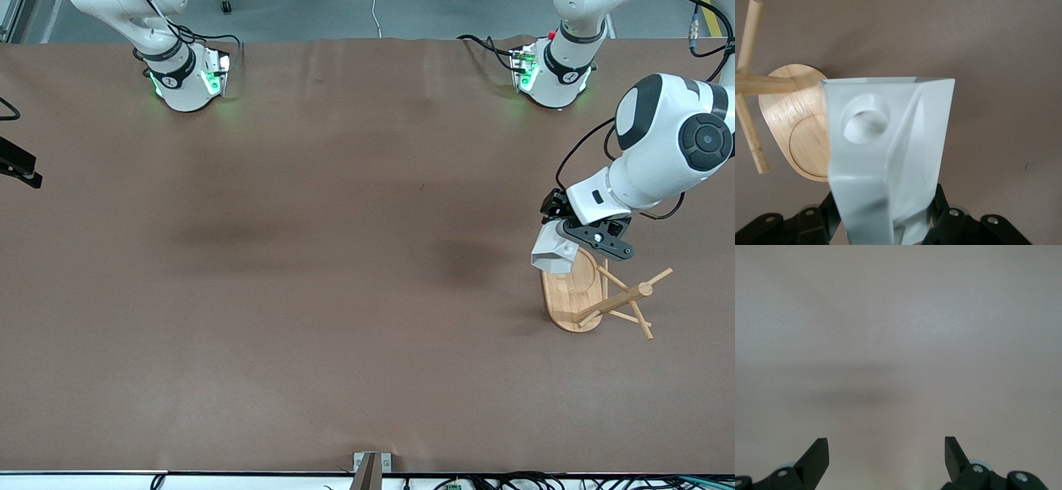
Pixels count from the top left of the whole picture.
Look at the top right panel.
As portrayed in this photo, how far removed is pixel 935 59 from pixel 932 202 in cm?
29.1

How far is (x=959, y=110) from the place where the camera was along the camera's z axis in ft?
1.275

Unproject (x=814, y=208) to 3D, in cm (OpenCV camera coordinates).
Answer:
(-5.0, 4.9, 11.5)

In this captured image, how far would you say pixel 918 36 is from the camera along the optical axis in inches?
13.94

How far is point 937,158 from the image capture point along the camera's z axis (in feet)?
0.418

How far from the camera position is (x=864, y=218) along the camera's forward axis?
0.097 metres

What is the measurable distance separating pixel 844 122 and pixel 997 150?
0.398 metres

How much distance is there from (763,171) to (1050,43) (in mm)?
513

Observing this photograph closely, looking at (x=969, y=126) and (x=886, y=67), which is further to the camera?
(x=969, y=126)

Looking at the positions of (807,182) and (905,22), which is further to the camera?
(807,182)

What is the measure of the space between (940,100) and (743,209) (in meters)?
0.448

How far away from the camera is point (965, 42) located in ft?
1.201

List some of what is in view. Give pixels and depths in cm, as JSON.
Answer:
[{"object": "rack", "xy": [796, 133], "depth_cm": 35.1}, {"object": "cup", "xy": [888, 153], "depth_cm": 8.6}]

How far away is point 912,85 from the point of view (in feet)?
0.325

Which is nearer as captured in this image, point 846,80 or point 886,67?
point 846,80

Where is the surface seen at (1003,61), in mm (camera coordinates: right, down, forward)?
(201, -122, 381)

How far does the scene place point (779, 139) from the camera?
349 mm

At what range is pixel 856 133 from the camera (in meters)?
0.093
